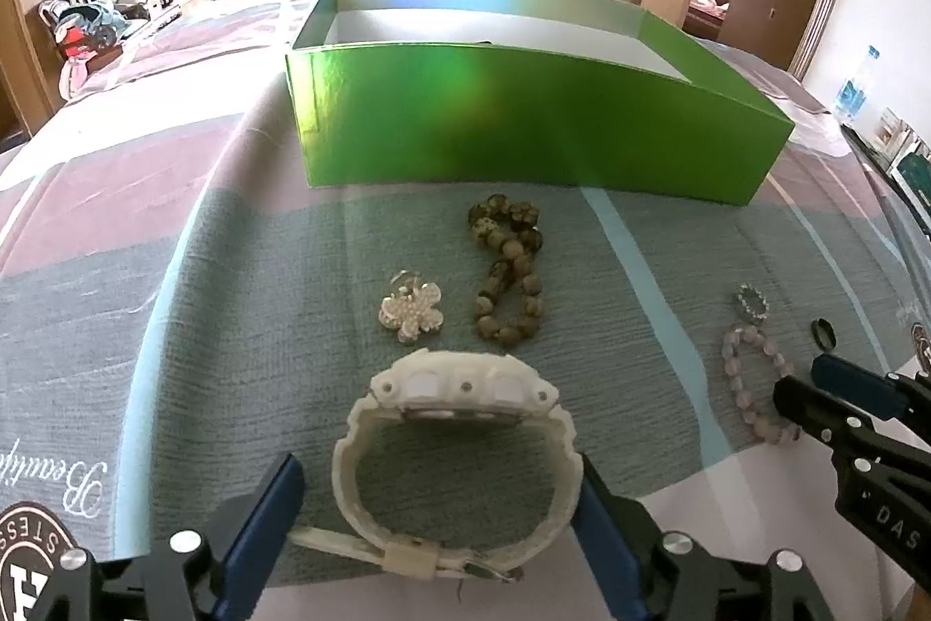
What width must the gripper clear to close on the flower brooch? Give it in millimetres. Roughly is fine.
22mm
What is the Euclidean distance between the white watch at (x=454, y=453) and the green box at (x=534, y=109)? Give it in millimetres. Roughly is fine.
147mm
